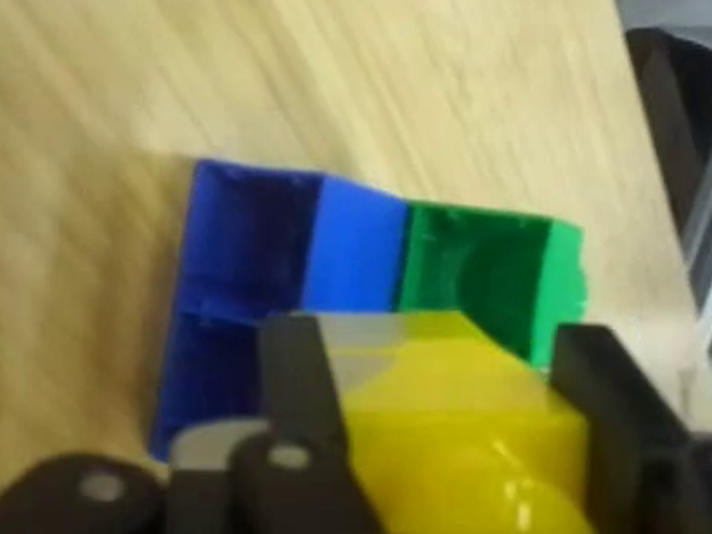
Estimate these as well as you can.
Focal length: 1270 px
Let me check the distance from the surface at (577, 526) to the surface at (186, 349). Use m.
~0.125 m

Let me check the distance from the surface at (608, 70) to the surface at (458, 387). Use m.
~0.322 m

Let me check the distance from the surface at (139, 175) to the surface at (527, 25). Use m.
~0.186 m

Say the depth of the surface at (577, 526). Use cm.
~14.6 cm

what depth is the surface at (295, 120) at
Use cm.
~28.3 cm

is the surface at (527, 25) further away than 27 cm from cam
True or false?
true

